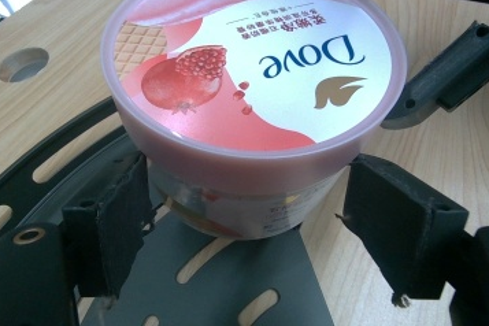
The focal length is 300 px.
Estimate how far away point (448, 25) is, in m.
0.265
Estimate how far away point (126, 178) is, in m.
0.078
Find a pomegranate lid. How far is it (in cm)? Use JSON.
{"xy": [274, 74], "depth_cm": 7.6}
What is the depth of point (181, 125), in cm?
6.9
